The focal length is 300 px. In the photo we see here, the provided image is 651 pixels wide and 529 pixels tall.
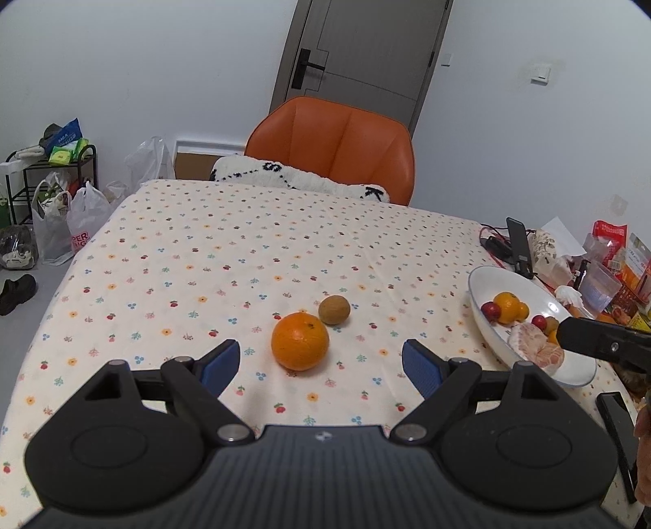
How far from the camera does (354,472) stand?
4.8 centimetres

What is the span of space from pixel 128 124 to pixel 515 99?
1959 mm

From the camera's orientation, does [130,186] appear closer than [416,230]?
No

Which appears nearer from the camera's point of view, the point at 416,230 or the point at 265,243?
the point at 265,243

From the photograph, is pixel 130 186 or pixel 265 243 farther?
pixel 130 186

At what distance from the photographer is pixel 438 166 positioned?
152.9 centimetres

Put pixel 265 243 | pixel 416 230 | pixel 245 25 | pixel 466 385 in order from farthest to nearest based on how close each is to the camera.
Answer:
pixel 245 25
pixel 416 230
pixel 265 243
pixel 466 385

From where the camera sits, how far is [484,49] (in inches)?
42.25

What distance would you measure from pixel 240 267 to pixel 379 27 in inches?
68.99

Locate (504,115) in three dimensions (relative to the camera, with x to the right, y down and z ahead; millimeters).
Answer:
(811, -700, 1047)

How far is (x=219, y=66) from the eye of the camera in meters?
1.268

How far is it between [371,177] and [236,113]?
1077mm

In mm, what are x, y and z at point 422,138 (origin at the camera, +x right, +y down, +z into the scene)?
(606, -812, 1657)

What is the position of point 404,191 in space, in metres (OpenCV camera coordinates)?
(0.213, -0.211, 0.760)

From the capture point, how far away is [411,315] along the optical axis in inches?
11.94

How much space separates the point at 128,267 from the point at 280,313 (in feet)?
0.524

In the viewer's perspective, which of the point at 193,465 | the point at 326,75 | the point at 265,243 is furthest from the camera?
the point at 326,75

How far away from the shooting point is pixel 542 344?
0.280 metres

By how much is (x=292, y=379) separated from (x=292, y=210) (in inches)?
11.45

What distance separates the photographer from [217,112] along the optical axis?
4.658 feet

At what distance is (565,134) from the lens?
76.7cm

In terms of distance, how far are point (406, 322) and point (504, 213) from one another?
1.101m

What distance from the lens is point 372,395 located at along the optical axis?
0.212 m
